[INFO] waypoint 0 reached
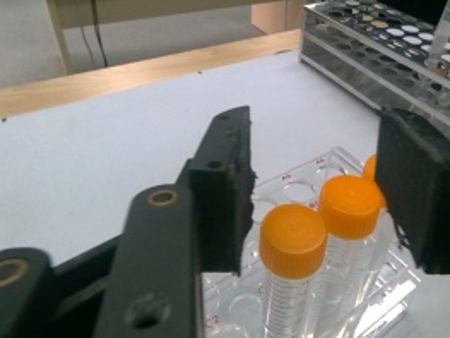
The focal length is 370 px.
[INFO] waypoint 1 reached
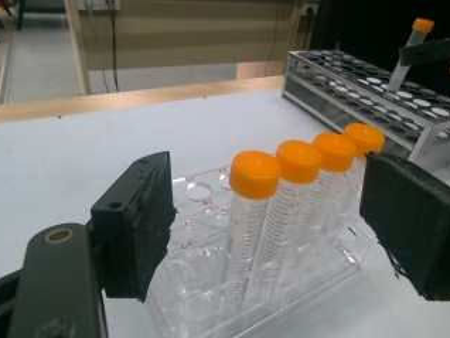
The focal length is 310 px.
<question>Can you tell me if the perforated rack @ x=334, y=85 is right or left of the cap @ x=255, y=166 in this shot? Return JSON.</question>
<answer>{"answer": "right"}</answer>
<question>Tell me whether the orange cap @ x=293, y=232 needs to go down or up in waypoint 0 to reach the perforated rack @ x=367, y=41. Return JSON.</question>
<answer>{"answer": "up"}</answer>
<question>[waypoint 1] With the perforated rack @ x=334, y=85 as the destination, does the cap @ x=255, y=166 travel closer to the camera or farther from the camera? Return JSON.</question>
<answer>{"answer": "farther"}</answer>
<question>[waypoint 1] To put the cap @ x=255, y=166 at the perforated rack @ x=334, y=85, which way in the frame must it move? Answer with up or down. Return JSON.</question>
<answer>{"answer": "up"}</answer>
